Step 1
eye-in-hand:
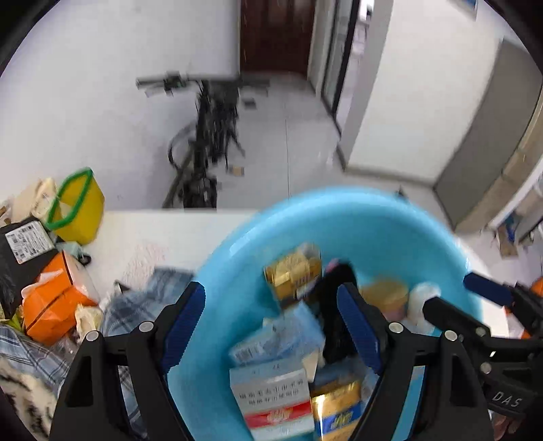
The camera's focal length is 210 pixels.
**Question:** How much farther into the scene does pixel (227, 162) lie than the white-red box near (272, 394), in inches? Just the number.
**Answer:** 49.1

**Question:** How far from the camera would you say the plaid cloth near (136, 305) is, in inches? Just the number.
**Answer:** 6.8

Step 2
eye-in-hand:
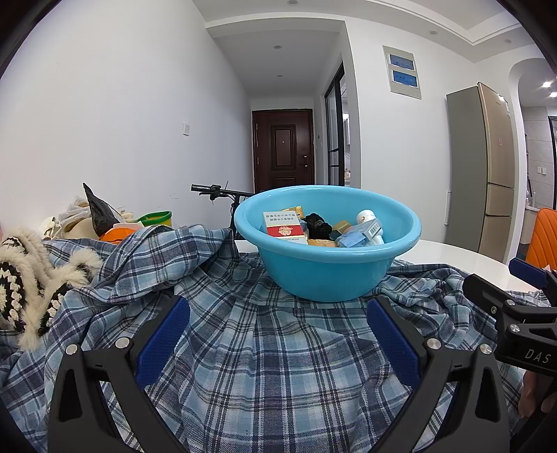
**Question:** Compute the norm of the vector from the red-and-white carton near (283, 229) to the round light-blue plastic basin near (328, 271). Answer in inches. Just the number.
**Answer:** 3.9

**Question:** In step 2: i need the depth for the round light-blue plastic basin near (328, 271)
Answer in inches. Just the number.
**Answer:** 8.9

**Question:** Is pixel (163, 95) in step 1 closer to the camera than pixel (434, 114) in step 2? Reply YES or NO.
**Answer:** YES

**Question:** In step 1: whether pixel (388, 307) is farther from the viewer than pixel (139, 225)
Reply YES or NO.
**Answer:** NO

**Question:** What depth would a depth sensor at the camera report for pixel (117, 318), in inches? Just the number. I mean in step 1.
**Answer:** 5.7

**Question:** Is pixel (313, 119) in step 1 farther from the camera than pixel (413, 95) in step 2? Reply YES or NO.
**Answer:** YES

